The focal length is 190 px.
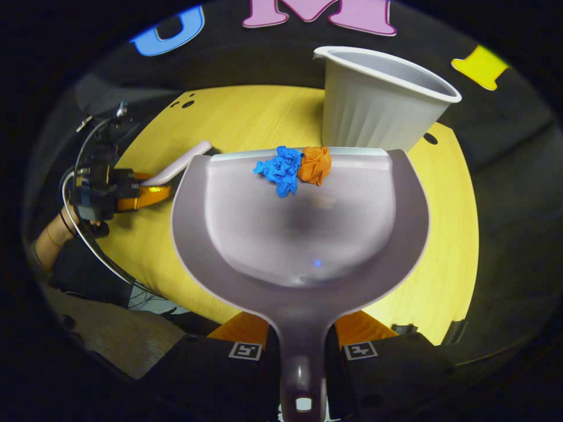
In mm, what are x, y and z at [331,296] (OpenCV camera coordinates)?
(35, 70, 117)

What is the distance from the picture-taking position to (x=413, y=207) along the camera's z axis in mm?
124

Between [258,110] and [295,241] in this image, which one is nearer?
[295,241]

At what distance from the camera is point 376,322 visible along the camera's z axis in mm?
82

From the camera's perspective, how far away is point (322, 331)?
0.280 feet

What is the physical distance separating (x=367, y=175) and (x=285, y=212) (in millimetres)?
87

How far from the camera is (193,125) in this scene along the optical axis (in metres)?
0.49

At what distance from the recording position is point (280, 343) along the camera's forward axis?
0.250 feet

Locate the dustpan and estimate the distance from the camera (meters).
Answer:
[298, 234], 0.157 meters

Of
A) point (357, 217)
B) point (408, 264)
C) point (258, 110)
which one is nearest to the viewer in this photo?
point (408, 264)

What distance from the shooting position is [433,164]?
12.63 inches

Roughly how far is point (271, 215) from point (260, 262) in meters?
0.05

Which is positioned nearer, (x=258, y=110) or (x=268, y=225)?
(x=268, y=225)

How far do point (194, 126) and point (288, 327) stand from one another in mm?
619

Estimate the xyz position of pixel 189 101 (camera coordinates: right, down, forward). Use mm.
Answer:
(-411, -530, 603)

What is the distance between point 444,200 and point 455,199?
0.04 metres

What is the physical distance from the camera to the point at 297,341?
7.9 centimetres

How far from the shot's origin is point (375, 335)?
6.9 centimetres
